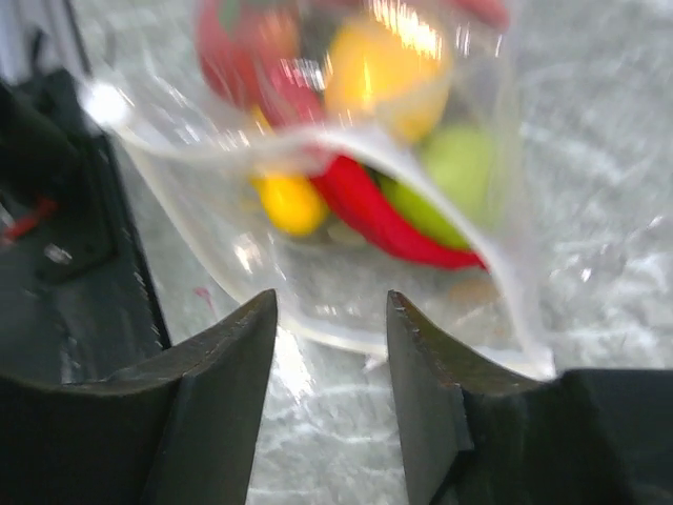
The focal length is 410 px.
the surface at (19, 228) depth (from camera): 31.2 cm.
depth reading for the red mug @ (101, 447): Red mug not visible.
less depth (the fake food @ (384, 68) vs the surface at (208, 181)): The fake food @ (384, 68).
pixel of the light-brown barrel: Not in the image.
the surface at (602, 150) depth value: 27.0 cm.
